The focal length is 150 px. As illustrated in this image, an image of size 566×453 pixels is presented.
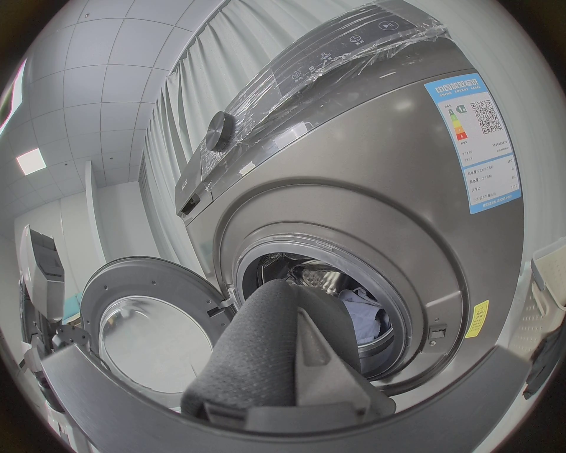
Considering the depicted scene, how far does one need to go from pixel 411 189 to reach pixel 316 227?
103mm

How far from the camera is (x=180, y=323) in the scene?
0.265 metres

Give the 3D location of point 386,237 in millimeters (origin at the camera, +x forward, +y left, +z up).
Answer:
(128, -97, -11)

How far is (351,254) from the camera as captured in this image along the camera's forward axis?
154mm

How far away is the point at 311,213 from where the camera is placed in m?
0.169

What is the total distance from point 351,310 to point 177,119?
195.3 cm

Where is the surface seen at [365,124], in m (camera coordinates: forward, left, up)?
(0.104, -0.067, 0.084)

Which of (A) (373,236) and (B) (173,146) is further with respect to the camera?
(B) (173,146)

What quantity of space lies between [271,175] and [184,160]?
1539 mm

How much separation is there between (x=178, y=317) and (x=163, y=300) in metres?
0.052

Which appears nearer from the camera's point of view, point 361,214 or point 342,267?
point 361,214

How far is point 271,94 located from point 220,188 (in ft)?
0.509

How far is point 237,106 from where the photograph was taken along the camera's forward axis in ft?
0.568

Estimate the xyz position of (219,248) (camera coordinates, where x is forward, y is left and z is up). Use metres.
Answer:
(0.309, 0.136, -0.048)

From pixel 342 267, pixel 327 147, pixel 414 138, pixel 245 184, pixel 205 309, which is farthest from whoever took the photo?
pixel 205 309

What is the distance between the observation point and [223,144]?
18.6 cm

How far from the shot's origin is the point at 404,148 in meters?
0.093

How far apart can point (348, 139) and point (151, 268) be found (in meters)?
0.401

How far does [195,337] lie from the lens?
27.2cm

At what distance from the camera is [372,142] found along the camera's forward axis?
106mm

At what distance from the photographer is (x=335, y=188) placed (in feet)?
0.461

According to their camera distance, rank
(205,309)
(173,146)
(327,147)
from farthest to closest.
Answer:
1. (173,146)
2. (205,309)
3. (327,147)

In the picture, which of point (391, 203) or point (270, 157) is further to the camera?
point (270, 157)
